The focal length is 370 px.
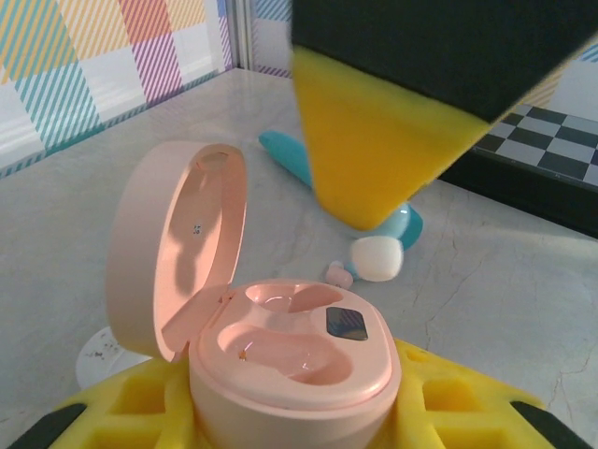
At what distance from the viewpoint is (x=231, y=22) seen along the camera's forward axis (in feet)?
2.31

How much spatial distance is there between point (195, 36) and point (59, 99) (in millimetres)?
278

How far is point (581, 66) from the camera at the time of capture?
51.5 cm

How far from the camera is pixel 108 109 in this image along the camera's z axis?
1.739 feet

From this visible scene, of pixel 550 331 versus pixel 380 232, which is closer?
pixel 380 232

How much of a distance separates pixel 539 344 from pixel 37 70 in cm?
57.4

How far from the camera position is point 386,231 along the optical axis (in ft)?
0.27

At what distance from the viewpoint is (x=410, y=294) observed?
284mm

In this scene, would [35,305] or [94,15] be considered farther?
[94,15]

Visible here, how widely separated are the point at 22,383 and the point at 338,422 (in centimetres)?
25.7

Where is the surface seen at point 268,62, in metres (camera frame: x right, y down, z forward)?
(-0.051, -0.333, 0.745)

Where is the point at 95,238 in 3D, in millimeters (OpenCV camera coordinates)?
(-178, 12, 328)

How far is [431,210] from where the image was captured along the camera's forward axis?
0.37 meters

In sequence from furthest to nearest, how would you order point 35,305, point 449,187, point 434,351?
point 449,187 → point 35,305 → point 434,351

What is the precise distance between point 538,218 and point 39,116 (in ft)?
1.89

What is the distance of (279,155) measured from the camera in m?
0.41

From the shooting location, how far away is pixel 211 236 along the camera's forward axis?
0.10 meters

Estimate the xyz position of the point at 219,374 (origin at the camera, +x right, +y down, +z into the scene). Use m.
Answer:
(-0.011, 0.023, 0.056)

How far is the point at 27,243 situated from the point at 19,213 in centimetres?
5.4

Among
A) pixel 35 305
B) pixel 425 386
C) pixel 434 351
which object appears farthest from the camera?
pixel 35 305

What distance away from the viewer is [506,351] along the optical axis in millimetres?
247

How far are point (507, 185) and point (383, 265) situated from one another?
0.35 metres
